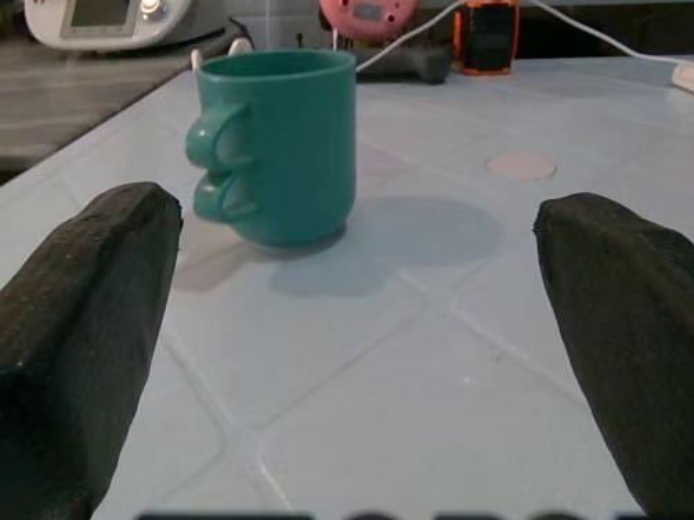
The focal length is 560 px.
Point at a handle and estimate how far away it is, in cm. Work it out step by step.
Pixel: (210, 197)
Opposite edges: (224, 223), (227, 175)
Span in pixels = √((227 - 224)² + (223 - 175)²) = 48 px
Physical span ≈ 2.2 cm
Depth = focal length · physical span / span in pixels = 560 · 2.2 / 48 = 25.7 cm
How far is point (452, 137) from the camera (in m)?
0.455
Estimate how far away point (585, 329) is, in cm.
8.6
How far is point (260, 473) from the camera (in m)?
0.174
